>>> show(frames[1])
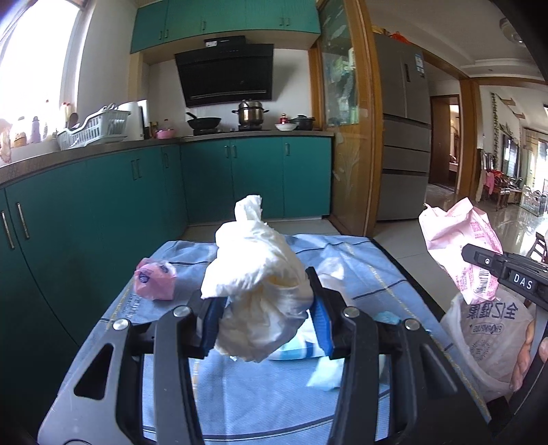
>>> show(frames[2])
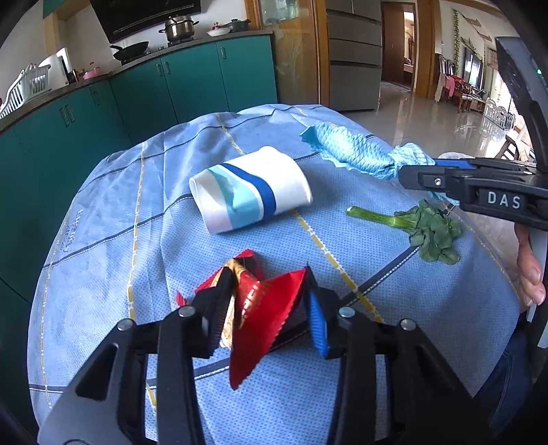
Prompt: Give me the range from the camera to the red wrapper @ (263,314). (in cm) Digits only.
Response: 9.2

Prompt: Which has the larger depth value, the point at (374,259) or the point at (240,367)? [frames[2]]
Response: point at (374,259)

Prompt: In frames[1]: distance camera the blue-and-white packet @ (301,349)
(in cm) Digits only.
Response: 19.4

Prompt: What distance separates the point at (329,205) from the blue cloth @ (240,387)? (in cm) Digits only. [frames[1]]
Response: 183.3

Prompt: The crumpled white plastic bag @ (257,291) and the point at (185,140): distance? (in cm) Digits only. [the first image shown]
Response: 174.6

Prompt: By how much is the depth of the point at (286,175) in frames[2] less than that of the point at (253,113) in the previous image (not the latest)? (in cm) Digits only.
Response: 155.8

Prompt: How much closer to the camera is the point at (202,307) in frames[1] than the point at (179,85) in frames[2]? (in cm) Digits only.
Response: 117.2

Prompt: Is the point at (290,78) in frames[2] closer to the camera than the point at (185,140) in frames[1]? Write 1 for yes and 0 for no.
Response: 1

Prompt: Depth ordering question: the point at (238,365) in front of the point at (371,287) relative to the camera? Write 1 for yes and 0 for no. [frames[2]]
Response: 1

